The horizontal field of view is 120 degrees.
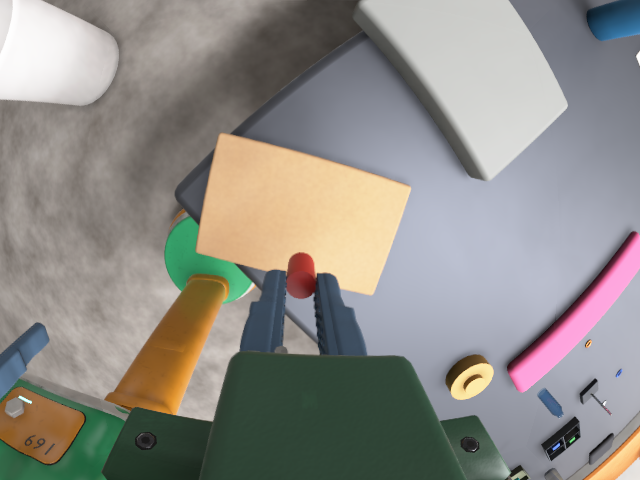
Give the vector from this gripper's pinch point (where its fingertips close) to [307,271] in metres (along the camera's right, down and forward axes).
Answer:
(0.004, -0.009, -0.010)

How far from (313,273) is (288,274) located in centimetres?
1.3

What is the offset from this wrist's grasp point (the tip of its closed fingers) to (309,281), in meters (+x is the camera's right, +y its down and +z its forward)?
(0.005, -0.003, -0.010)

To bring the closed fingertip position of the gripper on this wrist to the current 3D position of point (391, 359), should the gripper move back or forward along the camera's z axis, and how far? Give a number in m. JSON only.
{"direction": "back", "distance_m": 0.119}

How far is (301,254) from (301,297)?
3.0 centimetres

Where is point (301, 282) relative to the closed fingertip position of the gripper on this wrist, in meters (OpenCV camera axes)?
(0.001, -0.003, -0.010)

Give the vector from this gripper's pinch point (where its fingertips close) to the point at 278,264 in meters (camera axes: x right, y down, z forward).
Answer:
(-0.036, 0.003, 0.177)

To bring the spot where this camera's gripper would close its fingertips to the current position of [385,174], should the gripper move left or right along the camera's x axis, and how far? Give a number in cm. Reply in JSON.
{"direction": "right", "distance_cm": 8.4}

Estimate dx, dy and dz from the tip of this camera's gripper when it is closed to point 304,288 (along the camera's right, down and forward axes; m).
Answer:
(0.003, 0.001, -0.009)

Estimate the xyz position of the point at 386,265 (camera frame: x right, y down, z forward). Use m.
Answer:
(0.081, 0.031, 0.366)

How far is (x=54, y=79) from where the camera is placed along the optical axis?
648 millimetres

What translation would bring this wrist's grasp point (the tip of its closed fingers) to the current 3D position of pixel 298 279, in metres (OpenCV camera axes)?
(0.000, -0.004, -0.010)

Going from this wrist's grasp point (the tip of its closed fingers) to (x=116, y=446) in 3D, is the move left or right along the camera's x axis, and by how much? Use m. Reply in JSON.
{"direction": "left", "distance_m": 0.029}

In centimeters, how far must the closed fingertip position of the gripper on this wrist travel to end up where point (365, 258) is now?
19.2

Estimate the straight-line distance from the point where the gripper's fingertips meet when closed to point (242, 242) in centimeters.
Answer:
18.4

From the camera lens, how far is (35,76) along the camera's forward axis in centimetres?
55.5

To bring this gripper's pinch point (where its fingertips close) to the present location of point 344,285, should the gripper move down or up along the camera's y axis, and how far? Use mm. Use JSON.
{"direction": "down", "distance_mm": 29}

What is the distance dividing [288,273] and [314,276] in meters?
0.014

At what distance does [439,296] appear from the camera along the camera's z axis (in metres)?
0.386

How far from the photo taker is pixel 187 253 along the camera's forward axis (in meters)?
1.014
